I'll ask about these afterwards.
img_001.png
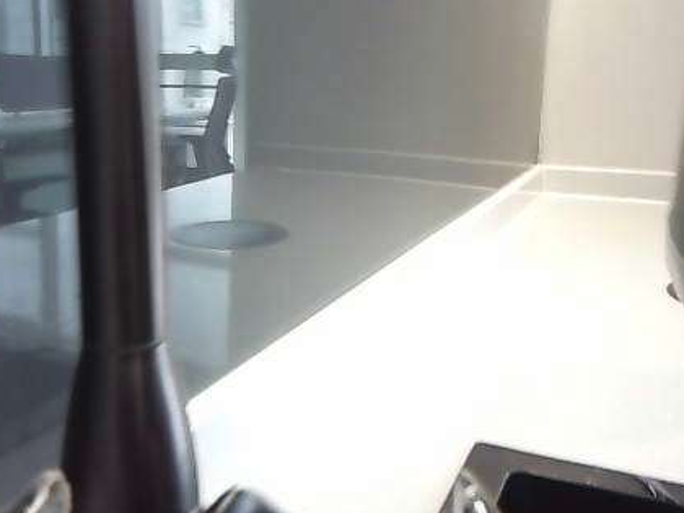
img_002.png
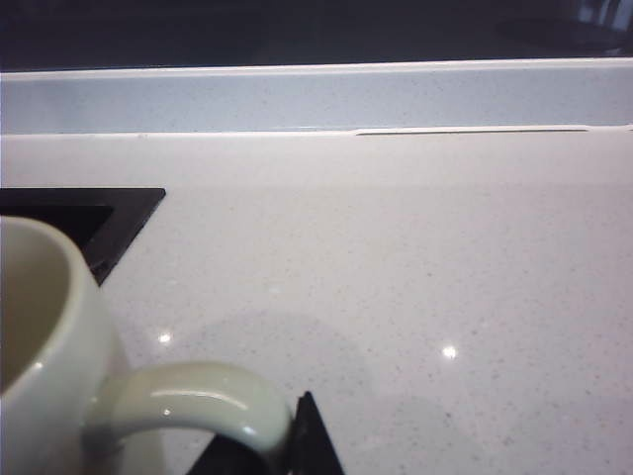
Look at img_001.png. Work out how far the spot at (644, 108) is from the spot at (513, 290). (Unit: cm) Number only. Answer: 63.0
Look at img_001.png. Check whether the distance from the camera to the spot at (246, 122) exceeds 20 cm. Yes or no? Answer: Yes
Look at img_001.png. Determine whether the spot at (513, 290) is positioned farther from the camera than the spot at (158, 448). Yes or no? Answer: Yes
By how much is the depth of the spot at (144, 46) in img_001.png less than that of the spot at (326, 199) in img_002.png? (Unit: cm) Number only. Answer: 12.4
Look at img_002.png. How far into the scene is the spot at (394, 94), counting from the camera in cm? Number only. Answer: 37.8
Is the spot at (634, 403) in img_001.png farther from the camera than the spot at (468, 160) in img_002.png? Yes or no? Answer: Yes
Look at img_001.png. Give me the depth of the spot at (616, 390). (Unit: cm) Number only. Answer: 53.7
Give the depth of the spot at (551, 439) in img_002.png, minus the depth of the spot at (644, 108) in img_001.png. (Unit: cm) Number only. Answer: -107.8
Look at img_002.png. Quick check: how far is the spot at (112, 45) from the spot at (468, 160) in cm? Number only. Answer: 31.6
